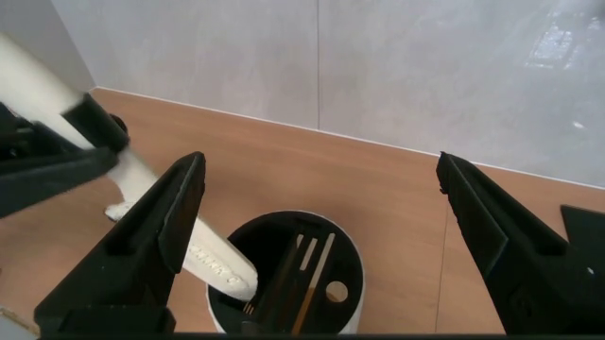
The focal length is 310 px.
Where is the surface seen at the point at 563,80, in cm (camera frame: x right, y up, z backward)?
(44.7, 15.2, -51.5)

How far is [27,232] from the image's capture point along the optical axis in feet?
2.049

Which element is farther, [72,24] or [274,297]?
[72,24]

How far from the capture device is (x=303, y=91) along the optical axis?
736 mm

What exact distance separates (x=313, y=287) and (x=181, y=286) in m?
0.313

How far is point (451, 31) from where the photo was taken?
0.533 m

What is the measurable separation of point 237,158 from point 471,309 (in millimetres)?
579

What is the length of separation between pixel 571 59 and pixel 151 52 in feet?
3.095

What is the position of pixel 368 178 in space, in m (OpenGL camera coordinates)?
(0.152, -0.018, -0.697)

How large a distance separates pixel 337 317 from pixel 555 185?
62.1cm

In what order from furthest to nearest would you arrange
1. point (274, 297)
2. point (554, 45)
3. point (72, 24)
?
point (72, 24)
point (554, 45)
point (274, 297)

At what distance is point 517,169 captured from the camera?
0.649 metres

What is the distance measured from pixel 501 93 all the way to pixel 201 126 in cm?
72.7

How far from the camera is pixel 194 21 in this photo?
73.1 cm

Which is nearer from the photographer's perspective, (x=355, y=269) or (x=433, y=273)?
(x=355, y=269)

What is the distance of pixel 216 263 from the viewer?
248 mm

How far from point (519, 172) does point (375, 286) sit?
1.393 feet

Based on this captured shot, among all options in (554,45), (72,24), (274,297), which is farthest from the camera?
(72,24)

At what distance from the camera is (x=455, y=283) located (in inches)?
19.60

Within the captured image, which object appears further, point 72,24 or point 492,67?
point 72,24

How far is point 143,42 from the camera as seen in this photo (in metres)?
0.844

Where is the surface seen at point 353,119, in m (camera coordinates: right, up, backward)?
(0.124, 0.121, -0.733)

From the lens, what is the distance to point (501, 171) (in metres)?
0.665
